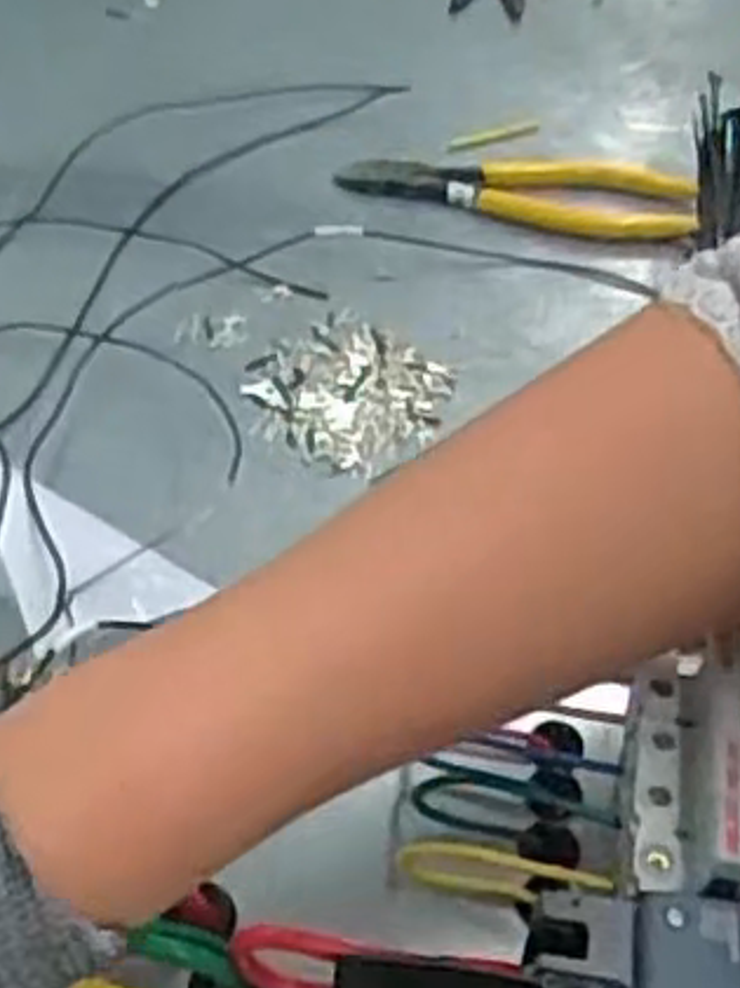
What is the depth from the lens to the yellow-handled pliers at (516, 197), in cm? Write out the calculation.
Edge pixels: (337, 186), (695, 206)
Real size across the view ≈ 17.2 cm
Apparent size = √((695 - 337)² + (206 - 186)²) = 359 px
Focal length ≈ 1420 px
Depth = focal length × real size / apparent size = 1420 × 17.2 / 359 = 68.0 cm
